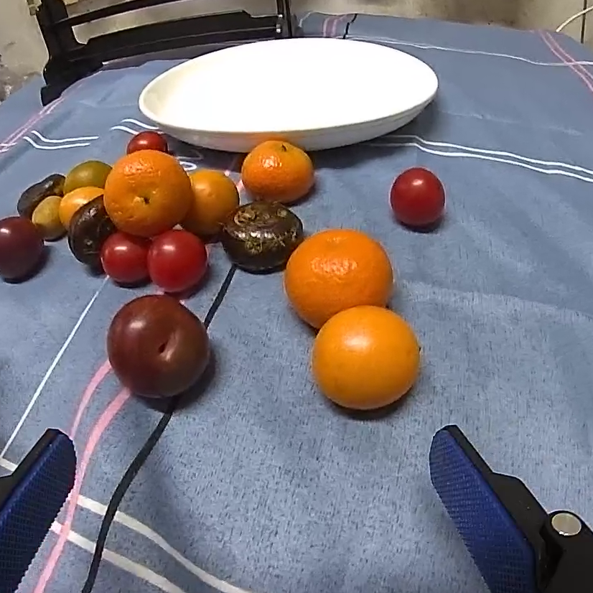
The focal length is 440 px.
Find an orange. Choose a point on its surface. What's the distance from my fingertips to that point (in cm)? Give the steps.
Where the fingertips would meet: at (258, 428), depth ≈ 12.9 cm
Orange: at (337, 270), depth ≈ 16.9 cm
Forward = object depth - fingertip depth = 16.9 - 12.9 = 4.0 cm
Right of the fingertips ≈ 3.1 cm
Down from the fingertips ≈ -5.1 cm
Straight-line distance = √(forward² + right² + down²) = √(4.0² + 3.1² + (-5.1)²) = 7.2 cm
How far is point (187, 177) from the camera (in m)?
0.218
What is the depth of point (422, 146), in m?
0.294
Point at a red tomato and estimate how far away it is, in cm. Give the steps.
Position in the image: (178, 257)
Opposite edges: (173, 229), (181, 291)
Size in the image = √((181 - 173)² + (291 - 229)²) = 63 px
Real size ≈ 3.0 cm
Distance from the camera = focal length · real size / size in the image = 440 · 3.0 / 63 = 21.0 cm
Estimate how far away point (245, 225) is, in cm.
22.0
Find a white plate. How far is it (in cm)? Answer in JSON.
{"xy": [306, 92], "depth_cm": 37.7}
